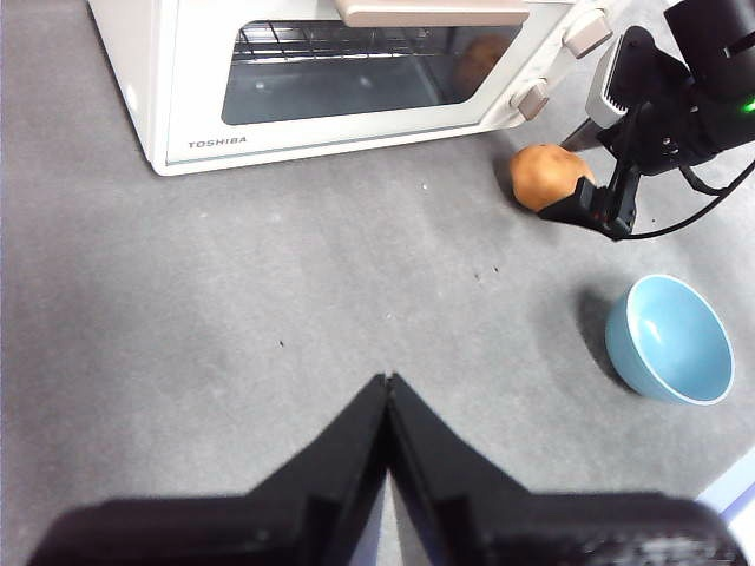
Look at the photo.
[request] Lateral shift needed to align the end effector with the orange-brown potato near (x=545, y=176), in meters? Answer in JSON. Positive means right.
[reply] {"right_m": 0.147}
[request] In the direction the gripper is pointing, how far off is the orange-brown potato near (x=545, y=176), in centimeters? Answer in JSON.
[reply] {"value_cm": 40.0}
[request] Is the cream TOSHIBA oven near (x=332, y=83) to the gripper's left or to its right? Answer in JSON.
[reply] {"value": "left"}
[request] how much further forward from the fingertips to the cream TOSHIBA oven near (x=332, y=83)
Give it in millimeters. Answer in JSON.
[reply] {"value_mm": 395}
